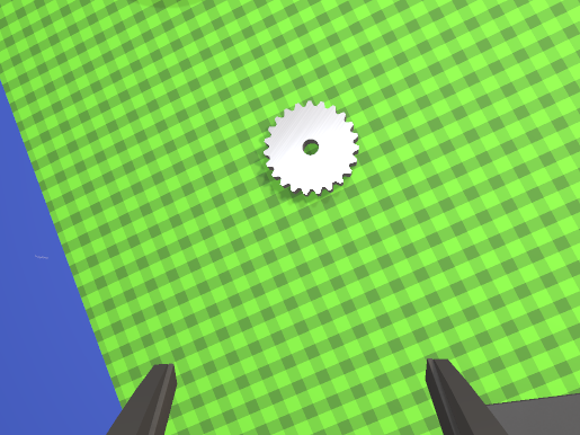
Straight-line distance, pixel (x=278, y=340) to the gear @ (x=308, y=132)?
about 9.8 centimeters
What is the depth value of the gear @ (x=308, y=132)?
about 24.5 centimeters
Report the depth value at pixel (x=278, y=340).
about 24.4 centimeters
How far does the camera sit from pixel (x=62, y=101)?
about 27.2 centimeters
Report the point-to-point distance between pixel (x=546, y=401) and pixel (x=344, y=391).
about 8.4 centimeters
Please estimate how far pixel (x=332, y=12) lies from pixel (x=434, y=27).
about 4.9 centimeters
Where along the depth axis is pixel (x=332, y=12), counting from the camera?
about 25.9 centimeters
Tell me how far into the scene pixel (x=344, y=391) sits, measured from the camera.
about 23.8 centimeters
